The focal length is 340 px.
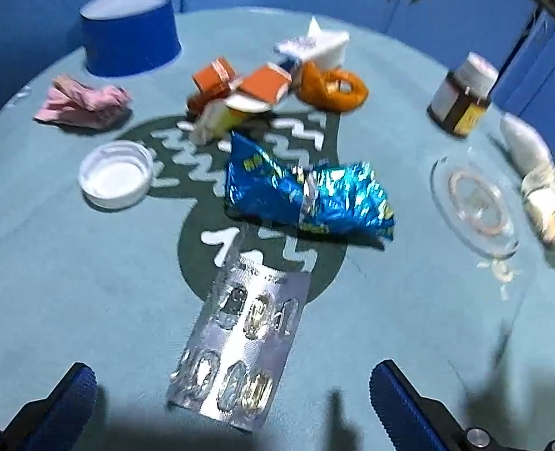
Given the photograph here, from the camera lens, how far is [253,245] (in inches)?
6.59

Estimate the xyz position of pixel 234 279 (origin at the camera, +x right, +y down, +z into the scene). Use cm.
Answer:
(-1.9, 2.5, 15.5)

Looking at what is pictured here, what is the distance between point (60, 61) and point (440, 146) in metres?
0.329

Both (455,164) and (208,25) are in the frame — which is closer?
(455,164)

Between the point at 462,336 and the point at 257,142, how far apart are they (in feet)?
0.540

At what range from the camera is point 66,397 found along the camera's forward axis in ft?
0.247

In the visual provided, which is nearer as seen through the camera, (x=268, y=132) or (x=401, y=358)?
(x=401, y=358)

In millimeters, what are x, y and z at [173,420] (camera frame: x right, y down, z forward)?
(-41, 77, 117)

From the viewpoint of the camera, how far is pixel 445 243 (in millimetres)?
197

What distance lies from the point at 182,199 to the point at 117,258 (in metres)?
0.046

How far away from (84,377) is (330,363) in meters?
0.103

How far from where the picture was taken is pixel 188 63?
245 mm

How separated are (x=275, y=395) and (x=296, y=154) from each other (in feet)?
0.453

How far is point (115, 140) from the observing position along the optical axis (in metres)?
0.189

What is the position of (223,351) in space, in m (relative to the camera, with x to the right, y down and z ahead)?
(-0.022, 0.053, 0.136)

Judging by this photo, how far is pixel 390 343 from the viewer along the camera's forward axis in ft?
0.504

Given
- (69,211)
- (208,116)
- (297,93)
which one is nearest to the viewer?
(69,211)

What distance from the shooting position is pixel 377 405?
0.103 m

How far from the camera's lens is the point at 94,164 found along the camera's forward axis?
0.553 feet

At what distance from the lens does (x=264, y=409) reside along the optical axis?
12.7 cm

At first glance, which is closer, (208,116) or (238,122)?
(208,116)

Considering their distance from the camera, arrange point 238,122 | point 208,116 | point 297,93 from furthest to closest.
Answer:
1. point 297,93
2. point 238,122
3. point 208,116

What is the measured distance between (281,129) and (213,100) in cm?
4.9
